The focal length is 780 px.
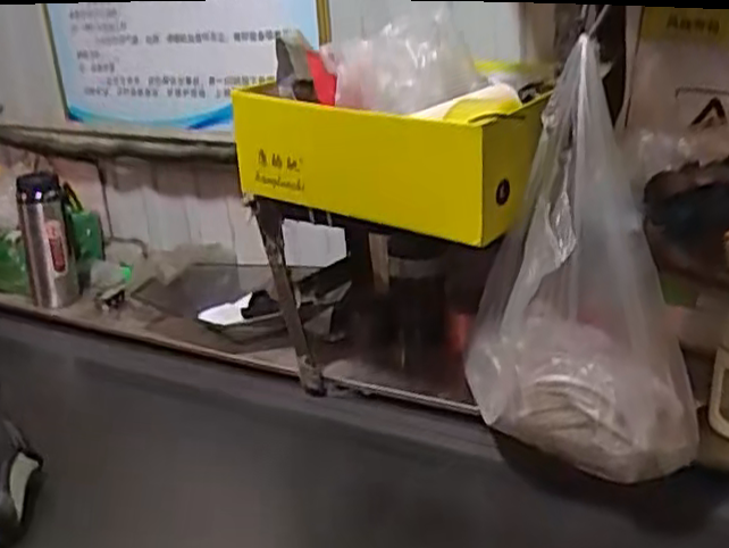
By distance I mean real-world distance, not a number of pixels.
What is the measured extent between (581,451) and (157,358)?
646 millimetres

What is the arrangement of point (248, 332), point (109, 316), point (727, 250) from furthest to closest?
1. point (109, 316)
2. point (248, 332)
3. point (727, 250)

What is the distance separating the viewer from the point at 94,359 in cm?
117.6

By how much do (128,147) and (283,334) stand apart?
1.593ft

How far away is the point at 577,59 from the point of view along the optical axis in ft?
2.32

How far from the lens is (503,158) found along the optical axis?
74.7 centimetres

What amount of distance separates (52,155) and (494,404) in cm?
98.6

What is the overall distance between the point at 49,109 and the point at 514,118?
994 mm

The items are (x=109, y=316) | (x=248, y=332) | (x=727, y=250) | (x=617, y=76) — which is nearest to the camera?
(x=727, y=250)

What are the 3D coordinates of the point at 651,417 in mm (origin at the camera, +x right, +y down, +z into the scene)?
(275, 138, 744)

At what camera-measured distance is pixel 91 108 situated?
138.0 centimetres

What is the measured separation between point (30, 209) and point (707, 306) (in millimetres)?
1041

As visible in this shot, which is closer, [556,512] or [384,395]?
[556,512]

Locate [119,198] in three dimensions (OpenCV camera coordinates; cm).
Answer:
(-43.6, -13.5, 138.3)

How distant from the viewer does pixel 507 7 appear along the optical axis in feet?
3.31

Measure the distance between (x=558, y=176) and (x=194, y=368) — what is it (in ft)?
2.11

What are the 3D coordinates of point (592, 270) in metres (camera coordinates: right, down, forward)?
(0.203, -0.004, 0.692)

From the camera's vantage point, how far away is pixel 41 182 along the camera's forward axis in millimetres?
1251

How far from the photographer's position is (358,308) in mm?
1216

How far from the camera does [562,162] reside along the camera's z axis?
727 mm

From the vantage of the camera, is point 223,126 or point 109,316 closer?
point 223,126

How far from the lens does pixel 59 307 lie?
1.31 m

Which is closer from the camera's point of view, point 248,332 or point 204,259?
point 248,332
